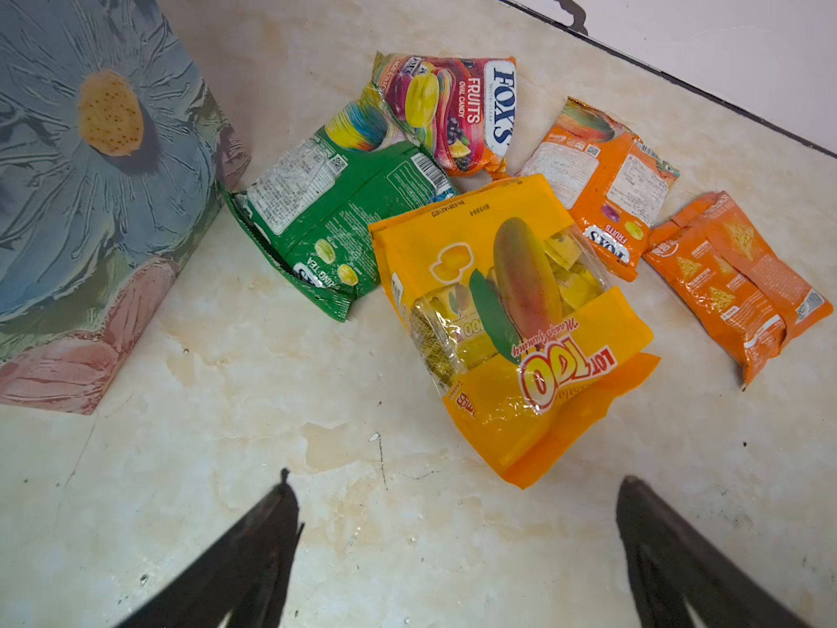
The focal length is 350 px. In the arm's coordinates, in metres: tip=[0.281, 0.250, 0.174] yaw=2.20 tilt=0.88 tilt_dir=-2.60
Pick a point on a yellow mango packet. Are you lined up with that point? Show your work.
Yellow mango packet: pixel (512, 304)
Where the gripper would land if it went straight down: (425, 476)
Gap right in the image ≈ 0.050 m
Gap up in the image ≈ 0.094 m
Image right, in the arm's axes = (cos(yaw), sin(yaw)) = (cos(2.20), sin(2.20)) = (-0.589, 0.808)
Image up, in the arm's axes = (-sin(yaw), cos(yaw)) = (-0.808, -0.589)
Move = gap right · image right + gap up · image up = 0.050 · (-0.589, 0.808) + 0.094 · (-0.808, -0.589) = (-0.105, -0.015) m
Goal = tip + move = (0.281, 0.250) + (-0.105, -0.015) = (0.176, 0.235) m
Distance to move = √((-0.105)² + (-0.015)²) = 0.106 m
Lined up (within 0.02 m)? 0.106 ≥ 0.02, so no
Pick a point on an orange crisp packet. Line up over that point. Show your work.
Orange crisp packet: pixel (739, 287)
Where the gripper would land if it went straight down: (425, 476)
Gap right in the image ≈ 0.260 m
Gap up in the image ≈ 0.133 m
Image right, in the arm's axes = (cos(yaw), sin(yaw)) = (cos(2.20), sin(2.20)) = (-0.589, 0.808)
Image up, in the arm's axes = (-sin(yaw), cos(yaw)) = (-0.808, -0.589)
Move = gap right · image right + gap up · image up = 0.260 · (-0.589, 0.808) + 0.133 · (-0.808, -0.589) = (-0.261, 0.132) m
Goal = tip + move = (0.281, 0.250) + (-0.261, 0.132) = (0.020, 0.382) m
Distance to move = √((-0.261)² + 0.132²) = 0.292 m
Lined up before moving (within 0.02 m)? 0.292 ≥ 0.02, so no
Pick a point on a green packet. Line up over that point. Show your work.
Green packet: pixel (320, 228)
Where the gripper would land if it went straight down: (425, 476)
Gap right in the image ≈ -0.082 m
Gap up in the image ≈ 0.155 m
Image right, in the arm's axes = (cos(yaw), sin(yaw)) = (cos(2.20), sin(2.20)) = (-0.589, 0.808)
Image up, in the arm's axes = (-sin(yaw), cos(yaw)) = (-0.808, -0.589)
Move = gap right · image right + gap up · image up = -0.082 · (-0.589, 0.808) + 0.155 · (-0.808, -0.589) = (-0.077, -0.158) m
Goal = tip + move = (0.281, 0.250) + (-0.077, -0.158) = (0.204, 0.092) m
Distance to move = √((-0.077)² + (-0.158)²) = 0.176 m
Lined up before moving (within 0.02 m)? 0.176 ≥ 0.02, so no
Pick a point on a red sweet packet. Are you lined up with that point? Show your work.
Red sweet packet: pixel (451, 108)
Where the gripper would land if it went straight down: (425, 476)
Gap right in the image ≈ 0.012 m
Gap up in the image ≈ 0.272 m
Image right, in the arm's axes = (cos(yaw), sin(yaw)) = (cos(2.20), sin(2.20)) = (-0.589, 0.808)
Image up, in the arm's axes = (-sin(yaw), cos(yaw)) = (-0.808, -0.589)
Move = gap right · image right + gap up · image up = 0.012 · (-0.589, 0.808) + 0.272 · (-0.808, -0.589) = (-0.227, -0.151) m
Goal = tip + move = (0.281, 0.250) + (-0.227, -0.151) = (0.054, 0.099) m
Distance to move = √((-0.227)² + (-0.151)²) = 0.273 m
Lined up (within 0.02 m)? 0.273 ≥ 0.02, so no
